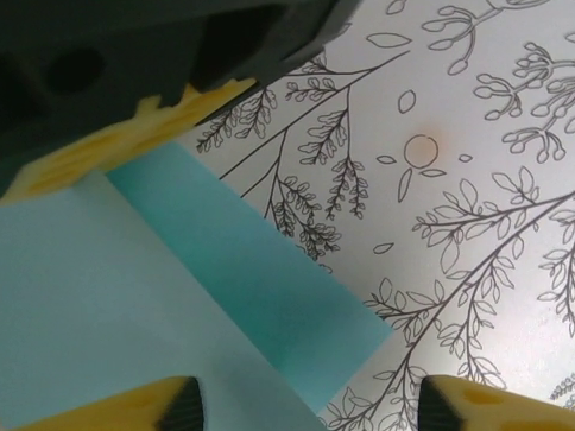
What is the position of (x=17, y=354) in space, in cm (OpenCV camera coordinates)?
(-7.7, 3.9, 13.1)

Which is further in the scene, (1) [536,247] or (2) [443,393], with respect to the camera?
(1) [536,247]

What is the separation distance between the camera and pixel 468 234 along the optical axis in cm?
12.3

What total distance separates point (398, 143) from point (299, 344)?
6.2 centimetres

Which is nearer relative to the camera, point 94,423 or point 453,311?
point 94,423

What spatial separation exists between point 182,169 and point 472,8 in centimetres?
8.9

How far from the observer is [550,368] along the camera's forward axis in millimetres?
121

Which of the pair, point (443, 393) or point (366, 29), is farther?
point (366, 29)

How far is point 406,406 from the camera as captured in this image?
12.6 cm

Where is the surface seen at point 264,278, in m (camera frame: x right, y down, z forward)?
(-0.006, 0.018, 0.130)

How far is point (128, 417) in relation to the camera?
7.2 centimetres

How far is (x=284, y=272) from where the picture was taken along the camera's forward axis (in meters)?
0.13

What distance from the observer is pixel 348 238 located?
12.7cm

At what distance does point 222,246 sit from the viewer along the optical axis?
0.13 meters

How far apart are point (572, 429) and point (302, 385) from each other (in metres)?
0.07

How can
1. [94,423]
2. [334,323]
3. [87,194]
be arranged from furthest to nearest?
1. [334,323]
2. [87,194]
3. [94,423]

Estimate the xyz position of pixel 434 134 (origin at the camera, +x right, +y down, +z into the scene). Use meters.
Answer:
(0.039, -0.022, 0.123)

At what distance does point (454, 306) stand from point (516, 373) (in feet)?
0.08

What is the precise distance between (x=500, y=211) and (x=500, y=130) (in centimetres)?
2.2

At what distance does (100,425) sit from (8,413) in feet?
0.29

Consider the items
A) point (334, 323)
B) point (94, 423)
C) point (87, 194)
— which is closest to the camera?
point (94, 423)

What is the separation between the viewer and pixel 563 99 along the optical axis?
119 mm

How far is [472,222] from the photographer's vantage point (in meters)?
0.12
